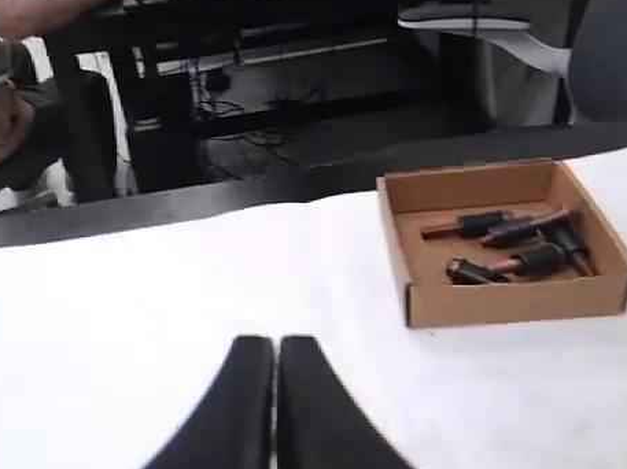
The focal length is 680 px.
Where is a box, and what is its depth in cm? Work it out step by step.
Position in the image: (513, 301)
Endpoints: (390, 253), (617, 233)
Size in the image = √((617 - 390)² + (253 - 233)²) = 228 px
Physical size ≈ 15.6 cm
Distance from the camera = focal length × physical size / size in the image = 680 × 15.6 / 228 = 46.5 cm
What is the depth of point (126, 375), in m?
0.471
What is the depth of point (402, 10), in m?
1.343
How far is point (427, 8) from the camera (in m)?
1.307
